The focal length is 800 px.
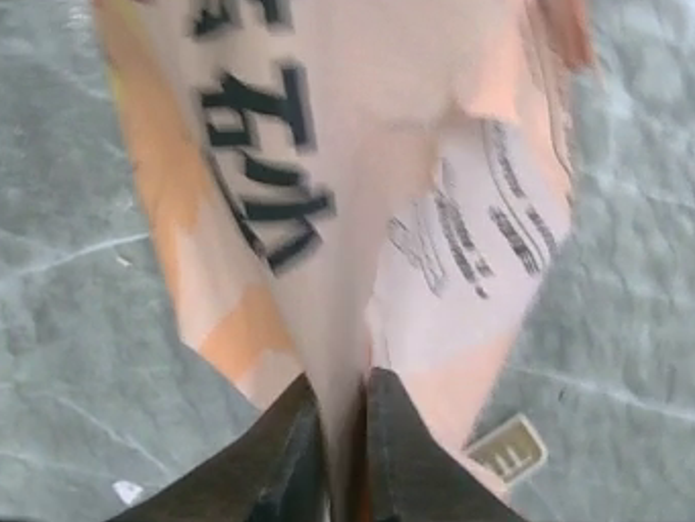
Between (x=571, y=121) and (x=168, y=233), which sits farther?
(x=571, y=121)

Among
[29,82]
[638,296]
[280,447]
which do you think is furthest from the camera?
[638,296]

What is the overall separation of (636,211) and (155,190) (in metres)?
0.18

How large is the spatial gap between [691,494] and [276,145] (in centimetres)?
26.1

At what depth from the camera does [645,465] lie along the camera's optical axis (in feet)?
0.98

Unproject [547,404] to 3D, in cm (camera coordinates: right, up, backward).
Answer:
(7.4, -5.3, -29.2)

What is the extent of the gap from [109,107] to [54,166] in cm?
2.7

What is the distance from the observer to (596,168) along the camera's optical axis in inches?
11.07

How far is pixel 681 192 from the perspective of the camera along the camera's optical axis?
0.28 meters

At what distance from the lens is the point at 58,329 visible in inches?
10.98

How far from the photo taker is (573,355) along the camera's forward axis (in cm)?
29.0

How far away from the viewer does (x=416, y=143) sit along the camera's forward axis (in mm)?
119

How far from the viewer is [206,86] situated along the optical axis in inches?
4.48

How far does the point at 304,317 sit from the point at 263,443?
2.1 cm

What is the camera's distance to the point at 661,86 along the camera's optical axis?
0.28 m

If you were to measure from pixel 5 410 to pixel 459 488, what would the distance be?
234 mm

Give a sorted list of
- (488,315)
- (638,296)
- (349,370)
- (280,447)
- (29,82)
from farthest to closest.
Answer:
(638,296)
(29,82)
(488,315)
(349,370)
(280,447)

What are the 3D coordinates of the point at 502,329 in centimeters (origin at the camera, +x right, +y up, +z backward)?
(3.3, -1.5, -17.0)

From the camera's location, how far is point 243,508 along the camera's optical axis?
0.09 m

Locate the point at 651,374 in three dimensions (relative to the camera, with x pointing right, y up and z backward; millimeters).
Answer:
(113, -42, -293)

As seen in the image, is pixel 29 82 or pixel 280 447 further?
pixel 29 82

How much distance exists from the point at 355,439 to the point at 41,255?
7.20 inches
